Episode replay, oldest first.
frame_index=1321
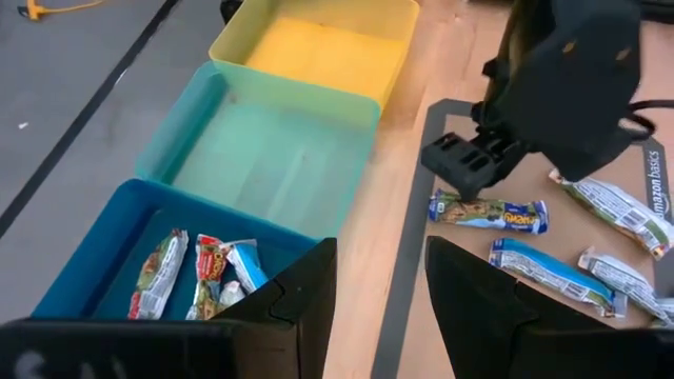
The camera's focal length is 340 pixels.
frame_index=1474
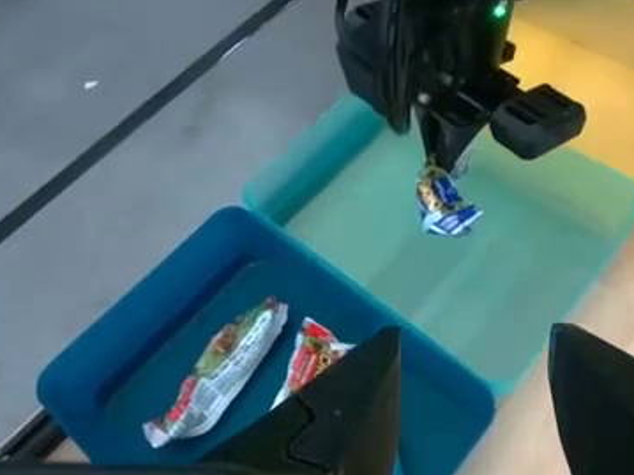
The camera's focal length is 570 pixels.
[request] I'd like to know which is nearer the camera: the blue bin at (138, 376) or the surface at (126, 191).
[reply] The blue bin at (138, 376)
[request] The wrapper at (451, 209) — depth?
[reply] 424 mm
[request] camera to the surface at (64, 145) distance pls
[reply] 1961 mm
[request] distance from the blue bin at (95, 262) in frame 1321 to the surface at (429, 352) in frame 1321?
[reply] 379 mm
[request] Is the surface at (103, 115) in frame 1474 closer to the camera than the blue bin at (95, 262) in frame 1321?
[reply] No
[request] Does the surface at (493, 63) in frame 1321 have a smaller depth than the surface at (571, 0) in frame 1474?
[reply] Yes
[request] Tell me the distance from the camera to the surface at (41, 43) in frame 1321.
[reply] 1911 mm
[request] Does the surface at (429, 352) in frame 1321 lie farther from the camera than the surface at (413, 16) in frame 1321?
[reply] No
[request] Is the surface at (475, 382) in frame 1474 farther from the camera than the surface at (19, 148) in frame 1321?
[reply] No
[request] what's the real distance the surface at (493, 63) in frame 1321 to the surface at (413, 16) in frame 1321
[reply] 252 mm
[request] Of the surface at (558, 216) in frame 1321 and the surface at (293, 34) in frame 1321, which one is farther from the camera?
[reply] The surface at (293, 34) in frame 1321
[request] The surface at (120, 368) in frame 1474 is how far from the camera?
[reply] 453 mm
